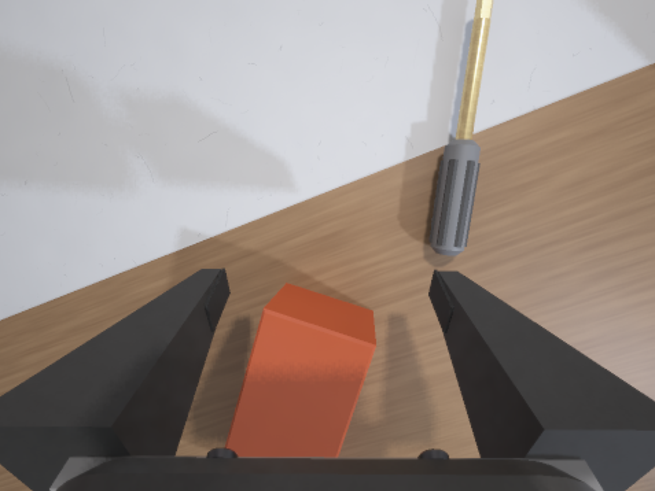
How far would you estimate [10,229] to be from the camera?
19.3cm

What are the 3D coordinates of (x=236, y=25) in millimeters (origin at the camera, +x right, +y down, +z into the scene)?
(-47, -116, 160)

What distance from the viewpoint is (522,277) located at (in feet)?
0.531

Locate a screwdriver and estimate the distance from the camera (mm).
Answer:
(462, 150), 141 mm

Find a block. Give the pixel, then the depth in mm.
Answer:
[302, 376], 136 mm

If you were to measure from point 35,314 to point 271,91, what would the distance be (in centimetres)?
20.3

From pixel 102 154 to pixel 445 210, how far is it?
19.3 centimetres

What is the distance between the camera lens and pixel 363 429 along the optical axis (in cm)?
18.5

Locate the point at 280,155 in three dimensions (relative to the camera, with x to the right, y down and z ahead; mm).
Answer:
(-25, -49, 168)

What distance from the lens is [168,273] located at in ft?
0.606

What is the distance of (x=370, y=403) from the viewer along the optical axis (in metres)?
0.182

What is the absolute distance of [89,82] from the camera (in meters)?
0.174

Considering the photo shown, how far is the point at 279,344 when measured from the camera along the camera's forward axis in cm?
13.5

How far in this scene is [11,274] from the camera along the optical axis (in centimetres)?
19.8
